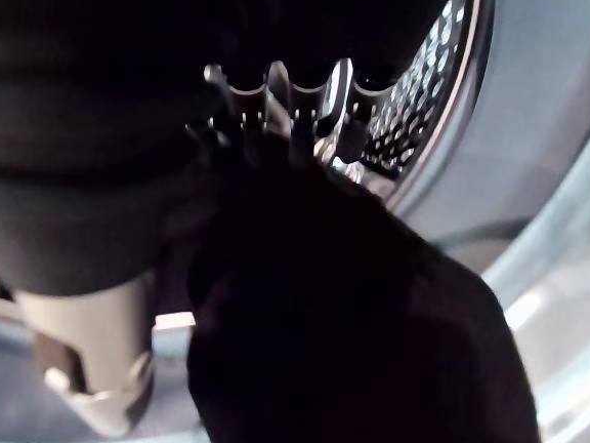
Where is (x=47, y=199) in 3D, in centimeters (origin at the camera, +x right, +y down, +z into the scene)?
(-3.8, -0.3, 5.0)

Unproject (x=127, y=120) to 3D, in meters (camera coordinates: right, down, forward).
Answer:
(-0.026, -0.015, 0.050)

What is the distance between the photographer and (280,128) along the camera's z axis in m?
0.165

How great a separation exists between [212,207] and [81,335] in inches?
1.95

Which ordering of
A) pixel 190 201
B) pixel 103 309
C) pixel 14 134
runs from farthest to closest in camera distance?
pixel 190 201, pixel 103 309, pixel 14 134

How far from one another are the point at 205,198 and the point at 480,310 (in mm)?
94

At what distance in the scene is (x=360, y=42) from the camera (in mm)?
70

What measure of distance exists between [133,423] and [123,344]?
3.1 centimetres

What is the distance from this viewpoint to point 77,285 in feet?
0.200

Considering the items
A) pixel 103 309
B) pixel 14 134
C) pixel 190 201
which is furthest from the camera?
pixel 190 201

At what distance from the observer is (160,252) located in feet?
0.226

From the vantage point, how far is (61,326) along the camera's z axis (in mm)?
65

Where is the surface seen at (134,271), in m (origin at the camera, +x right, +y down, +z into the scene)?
(-0.033, 0.010, 0.066)

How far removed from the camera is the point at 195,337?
10.8cm

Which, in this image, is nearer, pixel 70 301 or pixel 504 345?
pixel 70 301

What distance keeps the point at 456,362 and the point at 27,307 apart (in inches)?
4.09

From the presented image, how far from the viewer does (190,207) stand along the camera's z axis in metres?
0.095

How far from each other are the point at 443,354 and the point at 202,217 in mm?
82

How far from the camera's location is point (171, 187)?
2.40 inches

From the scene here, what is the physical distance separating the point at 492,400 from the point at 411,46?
94 mm

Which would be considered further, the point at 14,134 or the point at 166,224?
the point at 166,224

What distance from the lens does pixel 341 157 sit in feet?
0.472

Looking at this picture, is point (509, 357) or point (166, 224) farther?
point (509, 357)
